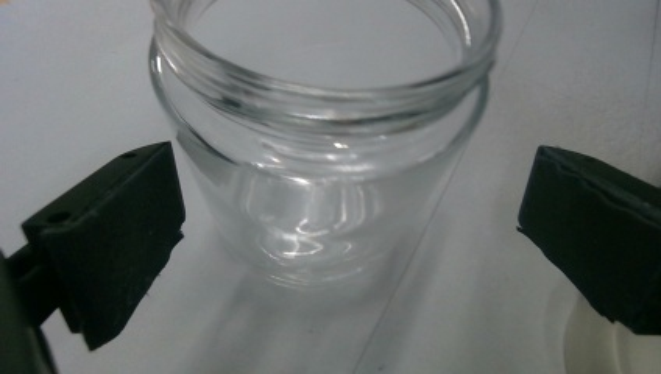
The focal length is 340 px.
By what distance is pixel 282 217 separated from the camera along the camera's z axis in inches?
5.94

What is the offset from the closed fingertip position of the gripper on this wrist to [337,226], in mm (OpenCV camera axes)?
(-2, 23, 47)

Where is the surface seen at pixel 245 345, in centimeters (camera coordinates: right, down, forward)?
(-3.2, 6.0, 12.8)

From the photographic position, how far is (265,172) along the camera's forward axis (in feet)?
0.521

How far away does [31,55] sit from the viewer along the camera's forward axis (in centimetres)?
19.3

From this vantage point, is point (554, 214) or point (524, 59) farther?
point (524, 59)

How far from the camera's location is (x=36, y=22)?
0.677ft

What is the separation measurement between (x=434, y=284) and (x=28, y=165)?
19.4 cm

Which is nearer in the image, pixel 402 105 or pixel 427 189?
pixel 427 189

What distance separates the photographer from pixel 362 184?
0.167m

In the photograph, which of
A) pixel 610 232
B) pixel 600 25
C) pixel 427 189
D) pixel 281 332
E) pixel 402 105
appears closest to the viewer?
pixel 610 232

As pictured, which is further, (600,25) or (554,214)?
(600,25)

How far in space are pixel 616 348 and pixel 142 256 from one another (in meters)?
0.173

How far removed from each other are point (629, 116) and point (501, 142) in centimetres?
10.4

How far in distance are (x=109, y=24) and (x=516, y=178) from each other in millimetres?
263

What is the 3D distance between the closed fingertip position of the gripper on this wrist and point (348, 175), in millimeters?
60

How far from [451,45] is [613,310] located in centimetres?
22.2

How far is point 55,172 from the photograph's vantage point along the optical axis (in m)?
0.157

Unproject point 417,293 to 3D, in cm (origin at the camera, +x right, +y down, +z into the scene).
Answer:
(3.7, 4.6, 14.5)

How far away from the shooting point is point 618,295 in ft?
0.205

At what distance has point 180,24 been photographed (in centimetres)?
21.6

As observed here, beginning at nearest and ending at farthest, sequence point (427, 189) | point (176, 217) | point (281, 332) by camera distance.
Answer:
point (176, 217) → point (281, 332) → point (427, 189)

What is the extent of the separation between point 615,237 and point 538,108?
7.36 inches

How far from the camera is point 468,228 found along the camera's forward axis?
0.541ft

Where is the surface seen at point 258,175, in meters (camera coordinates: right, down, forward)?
(-0.034, -0.006, 0.157)

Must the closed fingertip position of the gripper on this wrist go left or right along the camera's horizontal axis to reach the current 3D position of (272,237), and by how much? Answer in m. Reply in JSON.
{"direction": "left", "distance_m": 0.030}

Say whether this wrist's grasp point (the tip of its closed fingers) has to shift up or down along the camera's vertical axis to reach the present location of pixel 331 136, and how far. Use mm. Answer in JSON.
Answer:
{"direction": "up", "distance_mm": 21}
